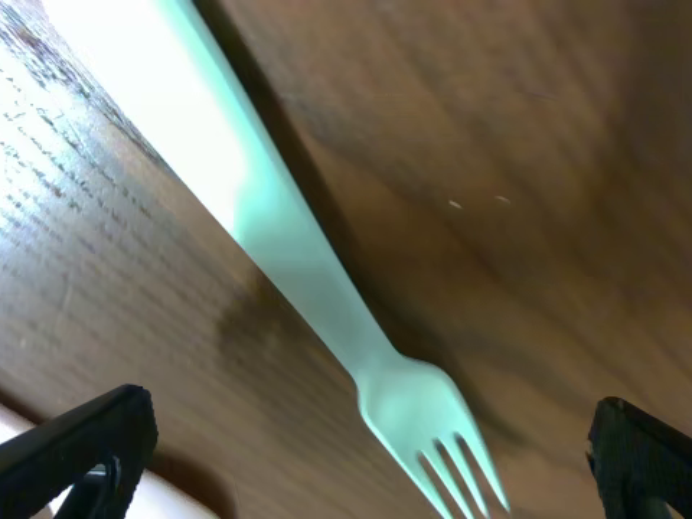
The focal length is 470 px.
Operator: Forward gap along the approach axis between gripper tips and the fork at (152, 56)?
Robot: around 2.5 centimeters
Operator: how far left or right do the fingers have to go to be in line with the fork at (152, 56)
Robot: left by 4.1 centimeters
